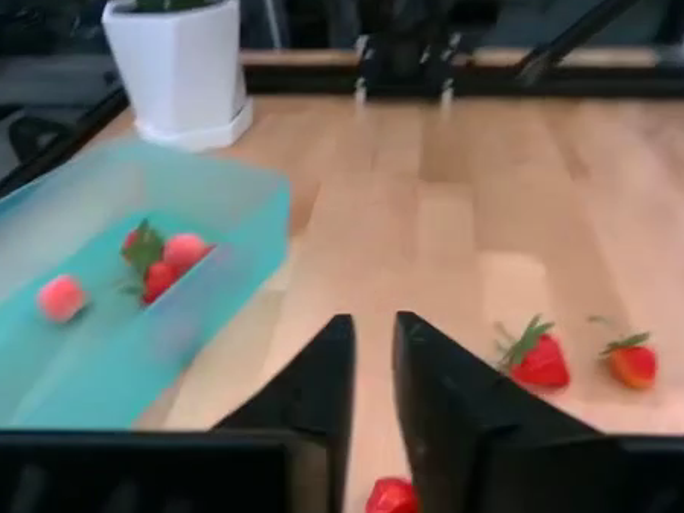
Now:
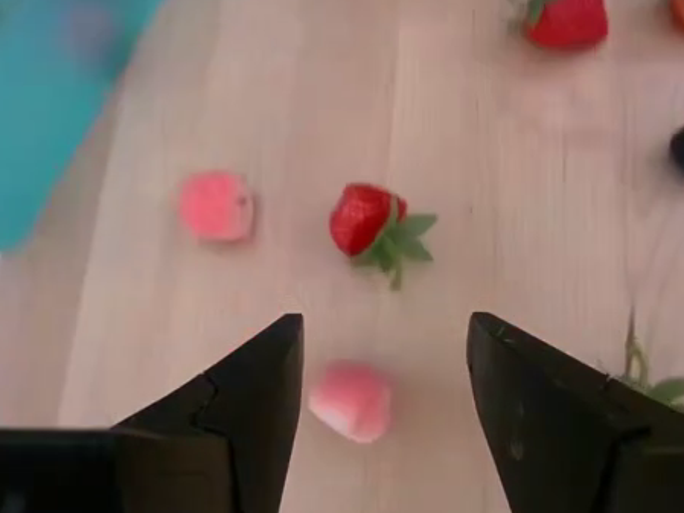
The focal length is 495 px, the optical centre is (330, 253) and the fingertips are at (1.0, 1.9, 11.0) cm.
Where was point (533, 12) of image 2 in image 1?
[515, 359]
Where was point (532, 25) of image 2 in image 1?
[515, 367]
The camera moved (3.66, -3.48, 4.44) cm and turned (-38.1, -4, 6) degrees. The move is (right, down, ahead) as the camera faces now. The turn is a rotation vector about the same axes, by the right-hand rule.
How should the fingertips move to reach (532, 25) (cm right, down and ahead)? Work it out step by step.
Same point in image 1: (515, 367)
Lens distortion: small
Corrected for the turn = (515, 367) rotated by (38.1, 4, -6) degrees = (569, -7)
Shift in x = 569 - 532 = 37 px
Pixels from centre = 569 - 330 = 239 px
Depth = (focal length × move right - pixels from centre × move ahead) / shift = (495 × 3.66 - 239 × 4.44) / 37 = (1811.7 - 1061.16) / 37 = 750.54 / 37 = 20.3 cm
Right of the camera ≈ 8.4 cm
Down from the camera ≈ -9.5 cm
From the fingertips = (right, down, depth) - fingertips = (8.4, -9.5, 20.3) - (1.0, 1.9, 11.0) = (7.4, -11.4, 9.3) cm
Between the fingers? no
